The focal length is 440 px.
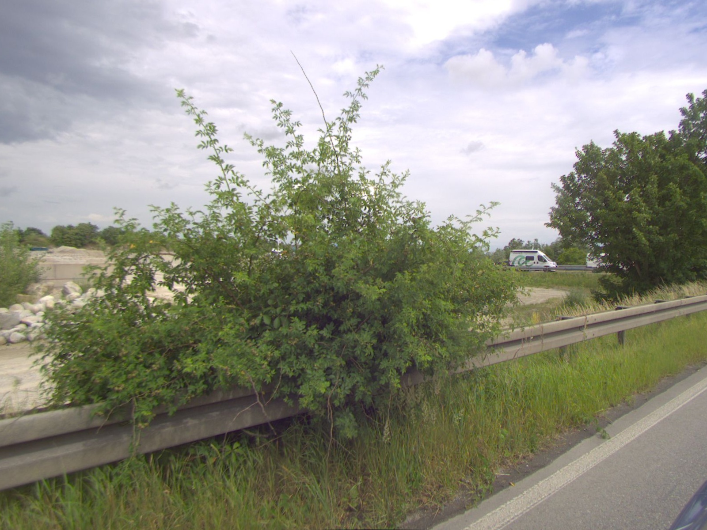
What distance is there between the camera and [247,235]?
2.64m

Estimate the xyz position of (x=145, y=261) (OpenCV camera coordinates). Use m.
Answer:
(-1.24, -0.02, 2.68)

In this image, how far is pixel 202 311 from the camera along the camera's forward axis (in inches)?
118

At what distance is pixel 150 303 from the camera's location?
2755 mm

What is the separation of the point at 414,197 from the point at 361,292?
3.72 feet

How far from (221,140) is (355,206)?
110cm

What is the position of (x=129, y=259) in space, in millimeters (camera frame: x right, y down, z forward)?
(-1365, -31, 2737)

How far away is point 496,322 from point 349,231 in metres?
18.4

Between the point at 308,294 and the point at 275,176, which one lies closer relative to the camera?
the point at 308,294

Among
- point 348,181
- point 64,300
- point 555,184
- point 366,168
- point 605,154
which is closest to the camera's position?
point 64,300

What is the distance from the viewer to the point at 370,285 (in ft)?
8.60

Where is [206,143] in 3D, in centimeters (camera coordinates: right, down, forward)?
(-94, -75, 285)

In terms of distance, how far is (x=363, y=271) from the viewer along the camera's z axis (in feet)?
9.19

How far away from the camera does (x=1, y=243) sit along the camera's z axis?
21106 mm

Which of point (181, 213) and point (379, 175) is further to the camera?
point (379, 175)

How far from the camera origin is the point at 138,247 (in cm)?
257

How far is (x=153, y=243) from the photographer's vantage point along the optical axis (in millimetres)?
2590

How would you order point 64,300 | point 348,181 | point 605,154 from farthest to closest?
point 605,154
point 348,181
point 64,300

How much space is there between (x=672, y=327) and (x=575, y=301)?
21250 mm

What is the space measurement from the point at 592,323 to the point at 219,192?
16.9ft

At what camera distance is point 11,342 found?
15.5 m

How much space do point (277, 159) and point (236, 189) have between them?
0.82m

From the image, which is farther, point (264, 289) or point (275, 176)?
point (275, 176)
